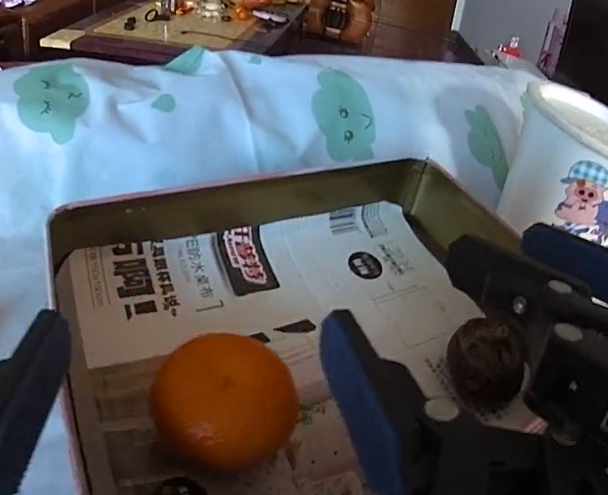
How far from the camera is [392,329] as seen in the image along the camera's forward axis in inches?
8.38

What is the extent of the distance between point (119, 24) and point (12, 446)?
5.800ft

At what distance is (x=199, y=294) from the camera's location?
203mm

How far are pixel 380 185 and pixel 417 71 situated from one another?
0.425 feet

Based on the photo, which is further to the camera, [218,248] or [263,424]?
[218,248]

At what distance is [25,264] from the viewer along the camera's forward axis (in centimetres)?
19.4

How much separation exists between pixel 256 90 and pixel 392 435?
23.4cm

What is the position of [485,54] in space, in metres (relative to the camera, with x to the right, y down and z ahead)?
(1.539, -1.459, 3.300)

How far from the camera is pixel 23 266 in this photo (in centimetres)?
19.3

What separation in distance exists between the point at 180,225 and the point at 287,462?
114 millimetres

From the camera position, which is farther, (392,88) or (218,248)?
(392,88)

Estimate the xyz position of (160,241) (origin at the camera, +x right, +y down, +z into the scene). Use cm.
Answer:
(-6.6, -0.2, 20.6)

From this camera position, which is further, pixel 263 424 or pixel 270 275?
pixel 270 275

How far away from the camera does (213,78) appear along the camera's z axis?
25.5cm

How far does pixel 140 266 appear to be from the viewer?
19.9 cm

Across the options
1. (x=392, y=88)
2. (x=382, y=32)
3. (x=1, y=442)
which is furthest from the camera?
(x=382, y=32)

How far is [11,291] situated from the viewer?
0.594 ft

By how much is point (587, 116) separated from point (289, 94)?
0.200 m

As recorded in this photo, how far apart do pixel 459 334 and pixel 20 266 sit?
0.205m

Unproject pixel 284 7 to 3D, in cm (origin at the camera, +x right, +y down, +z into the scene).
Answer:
(-4.9, -113.6, 201.3)

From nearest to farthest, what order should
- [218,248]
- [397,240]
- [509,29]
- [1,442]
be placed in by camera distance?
1. [1,442]
2. [218,248]
3. [397,240]
4. [509,29]

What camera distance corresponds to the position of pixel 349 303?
0.221 meters

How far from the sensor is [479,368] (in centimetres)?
17.8
